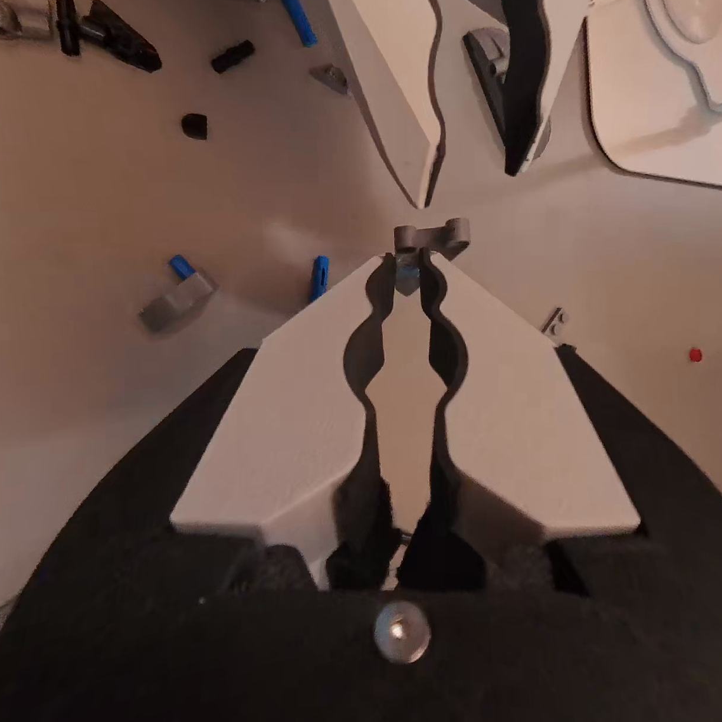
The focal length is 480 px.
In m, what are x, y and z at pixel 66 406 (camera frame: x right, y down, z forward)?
(-0.088, 0.012, 0.158)

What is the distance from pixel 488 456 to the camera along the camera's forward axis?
0.07 metres

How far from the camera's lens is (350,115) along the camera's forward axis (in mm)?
183

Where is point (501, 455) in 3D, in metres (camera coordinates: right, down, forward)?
(0.022, 0.014, 0.074)

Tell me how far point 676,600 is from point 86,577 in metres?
0.07

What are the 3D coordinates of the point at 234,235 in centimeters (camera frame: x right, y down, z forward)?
(-4.4, -4.6, 17.1)

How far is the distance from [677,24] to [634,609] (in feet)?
1.08

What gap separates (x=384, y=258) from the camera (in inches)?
4.85

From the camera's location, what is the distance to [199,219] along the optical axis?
166 mm

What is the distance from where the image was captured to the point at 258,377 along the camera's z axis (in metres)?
0.09

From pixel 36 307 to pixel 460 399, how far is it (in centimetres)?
13.5

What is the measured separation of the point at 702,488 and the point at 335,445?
5.4cm

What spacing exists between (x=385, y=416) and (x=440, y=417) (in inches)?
4.65

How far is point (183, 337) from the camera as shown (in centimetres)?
16.8

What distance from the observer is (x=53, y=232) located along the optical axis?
0.15m

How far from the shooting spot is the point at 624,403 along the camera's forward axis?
8.0 centimetres

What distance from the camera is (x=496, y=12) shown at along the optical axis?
0.12 m

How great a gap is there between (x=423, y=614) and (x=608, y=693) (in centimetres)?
1.9
